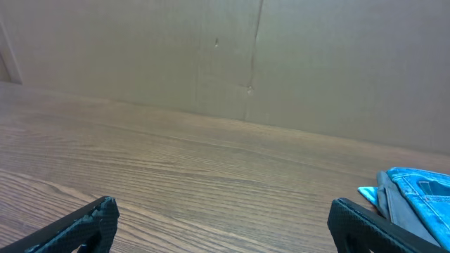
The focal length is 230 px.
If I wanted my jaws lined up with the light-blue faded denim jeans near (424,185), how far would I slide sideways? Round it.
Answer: 30 cm right
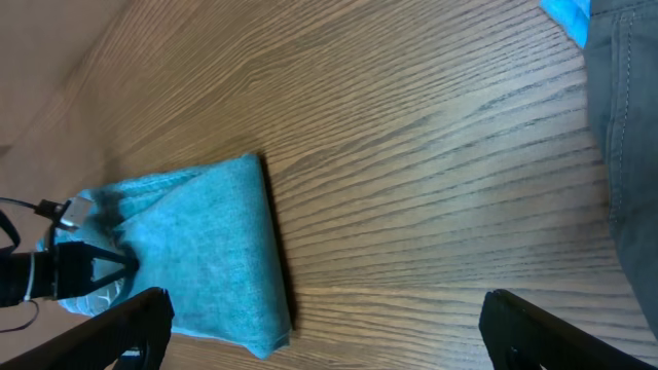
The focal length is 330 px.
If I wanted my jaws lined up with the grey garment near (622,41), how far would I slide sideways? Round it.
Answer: 13 cm right
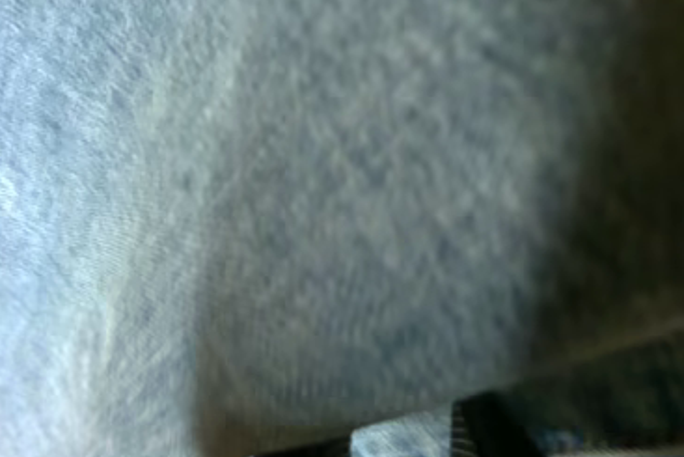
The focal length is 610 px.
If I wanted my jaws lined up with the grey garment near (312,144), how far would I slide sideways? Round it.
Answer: 1 cm left
